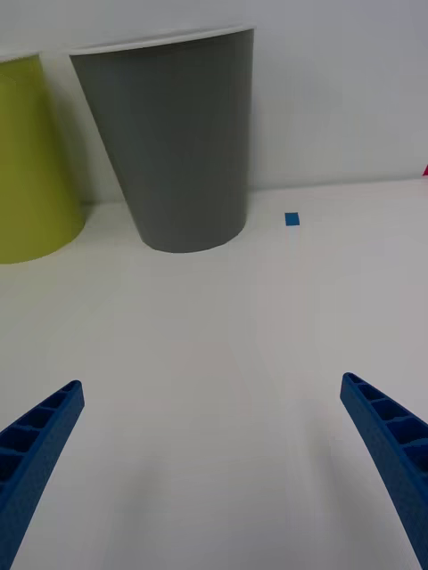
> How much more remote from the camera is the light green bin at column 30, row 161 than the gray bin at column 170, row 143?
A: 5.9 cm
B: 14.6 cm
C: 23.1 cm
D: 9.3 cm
A
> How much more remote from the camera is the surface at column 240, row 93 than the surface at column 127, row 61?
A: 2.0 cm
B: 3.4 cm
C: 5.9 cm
C
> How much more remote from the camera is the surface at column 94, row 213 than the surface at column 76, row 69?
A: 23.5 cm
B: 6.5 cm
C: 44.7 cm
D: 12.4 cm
A
